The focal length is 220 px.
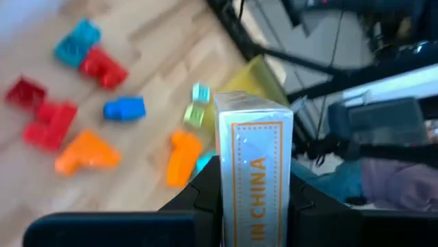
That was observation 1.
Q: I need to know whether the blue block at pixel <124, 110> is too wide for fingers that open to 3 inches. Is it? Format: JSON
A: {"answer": false}
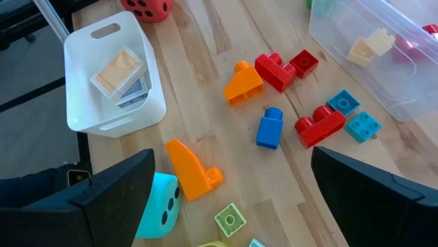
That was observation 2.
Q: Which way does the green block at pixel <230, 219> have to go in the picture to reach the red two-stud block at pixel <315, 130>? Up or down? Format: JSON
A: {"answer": "up"}
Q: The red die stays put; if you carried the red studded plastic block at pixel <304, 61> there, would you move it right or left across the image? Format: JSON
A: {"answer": "left"}
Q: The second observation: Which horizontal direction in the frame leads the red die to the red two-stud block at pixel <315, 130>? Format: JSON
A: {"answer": "right"}
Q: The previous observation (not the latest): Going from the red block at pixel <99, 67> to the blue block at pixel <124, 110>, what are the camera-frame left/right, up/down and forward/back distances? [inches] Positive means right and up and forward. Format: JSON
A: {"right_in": 1.4, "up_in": -2.5, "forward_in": 0.3}
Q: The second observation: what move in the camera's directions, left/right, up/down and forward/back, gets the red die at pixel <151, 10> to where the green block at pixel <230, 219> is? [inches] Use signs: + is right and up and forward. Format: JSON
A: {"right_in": 5.7, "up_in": -13.8, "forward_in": -4.8}
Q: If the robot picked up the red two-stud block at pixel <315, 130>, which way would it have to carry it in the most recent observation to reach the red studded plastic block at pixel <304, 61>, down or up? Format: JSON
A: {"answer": "up"}
